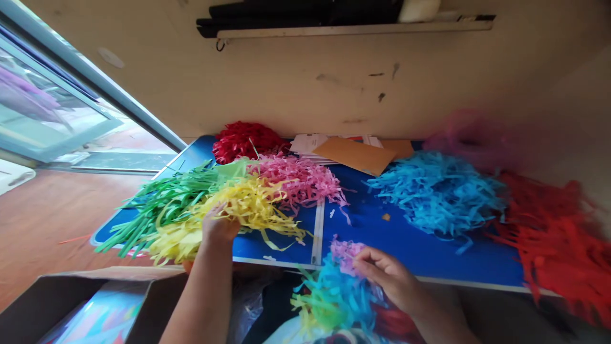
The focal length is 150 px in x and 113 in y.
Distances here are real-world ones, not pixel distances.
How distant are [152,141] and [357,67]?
205.4cm

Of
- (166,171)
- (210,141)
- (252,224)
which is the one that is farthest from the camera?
(210,141)

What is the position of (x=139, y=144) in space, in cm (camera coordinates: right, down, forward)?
(-176.1, -37.4, 156.0)

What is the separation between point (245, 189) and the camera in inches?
15.19

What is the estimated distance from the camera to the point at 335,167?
0.54m

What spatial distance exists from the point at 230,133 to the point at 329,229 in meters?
0.58

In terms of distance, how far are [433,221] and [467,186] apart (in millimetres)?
149

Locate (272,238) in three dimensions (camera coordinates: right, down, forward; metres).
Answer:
(-0.092, 0.218, 0.374)

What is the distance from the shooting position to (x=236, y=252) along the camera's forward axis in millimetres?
360

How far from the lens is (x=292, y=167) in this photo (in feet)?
1.51

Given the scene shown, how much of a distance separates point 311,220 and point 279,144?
41.3 centimetres

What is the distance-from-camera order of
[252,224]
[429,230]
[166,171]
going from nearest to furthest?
[252,224]
[429,230]
[166,171]

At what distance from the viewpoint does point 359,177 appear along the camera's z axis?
49.9 centimetres

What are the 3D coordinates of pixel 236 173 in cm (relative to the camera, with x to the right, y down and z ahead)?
(-20.2, 0.6, 41.5)

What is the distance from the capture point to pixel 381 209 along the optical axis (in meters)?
0.42

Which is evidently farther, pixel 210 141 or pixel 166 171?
pixel 210 141

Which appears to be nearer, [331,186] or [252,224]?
[252,224]

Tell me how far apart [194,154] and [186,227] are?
38.5cm

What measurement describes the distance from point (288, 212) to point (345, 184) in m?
0.21

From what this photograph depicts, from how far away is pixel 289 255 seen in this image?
35.3 cm

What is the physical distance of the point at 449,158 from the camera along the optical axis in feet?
1.36

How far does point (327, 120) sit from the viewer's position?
0.59 meters

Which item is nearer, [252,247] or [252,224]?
[252,224]
